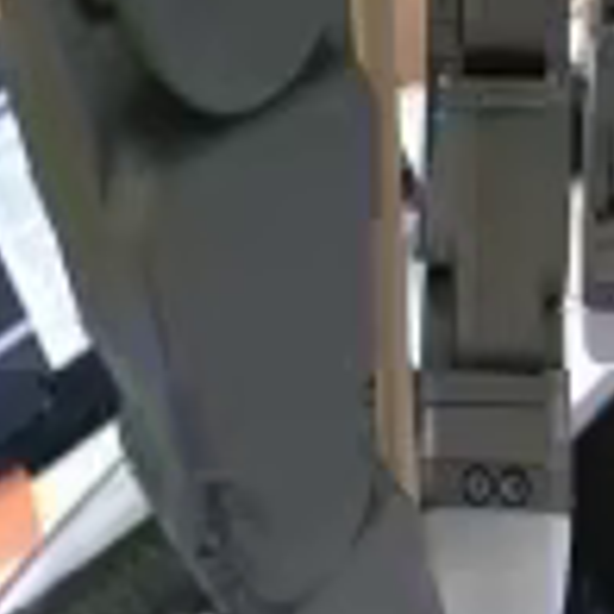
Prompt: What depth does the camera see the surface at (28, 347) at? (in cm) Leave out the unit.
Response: 92.1

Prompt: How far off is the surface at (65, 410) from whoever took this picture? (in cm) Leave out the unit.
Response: 92.8

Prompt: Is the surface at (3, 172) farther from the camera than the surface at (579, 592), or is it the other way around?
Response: surface at (579, 592)

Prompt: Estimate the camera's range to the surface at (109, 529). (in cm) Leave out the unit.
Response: 95.2

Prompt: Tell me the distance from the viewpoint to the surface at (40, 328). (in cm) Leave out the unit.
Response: 92.2

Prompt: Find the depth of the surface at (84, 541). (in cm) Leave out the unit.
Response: 96.1

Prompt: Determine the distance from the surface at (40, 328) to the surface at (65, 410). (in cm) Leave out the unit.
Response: 6.7

